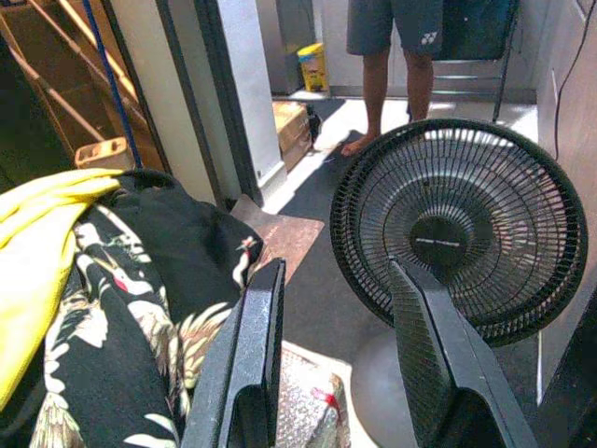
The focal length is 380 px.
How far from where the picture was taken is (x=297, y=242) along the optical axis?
148.1cm

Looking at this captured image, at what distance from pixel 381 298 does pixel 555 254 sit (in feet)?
0.773

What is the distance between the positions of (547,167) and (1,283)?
1.848ft

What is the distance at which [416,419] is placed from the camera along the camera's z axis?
86mm

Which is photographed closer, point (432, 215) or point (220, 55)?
point (432, 215)

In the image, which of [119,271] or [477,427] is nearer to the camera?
[477,427]

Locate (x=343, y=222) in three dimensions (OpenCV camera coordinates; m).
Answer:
(0.070, 0.005, 0.589)

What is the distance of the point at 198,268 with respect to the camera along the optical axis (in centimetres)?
31.6

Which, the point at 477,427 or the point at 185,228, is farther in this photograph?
the point at 185,228

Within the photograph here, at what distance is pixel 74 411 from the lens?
20.7 centimetres

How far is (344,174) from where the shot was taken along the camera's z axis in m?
0.558

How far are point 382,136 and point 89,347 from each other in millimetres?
432

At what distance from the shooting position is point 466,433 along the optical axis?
2.76 inches

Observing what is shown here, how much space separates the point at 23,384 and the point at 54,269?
0.074 meters

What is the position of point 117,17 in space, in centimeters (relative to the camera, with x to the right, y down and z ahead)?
(-55.8, -62.0, 115.6)

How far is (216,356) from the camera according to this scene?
0.075 meters

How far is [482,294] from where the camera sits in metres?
0.527
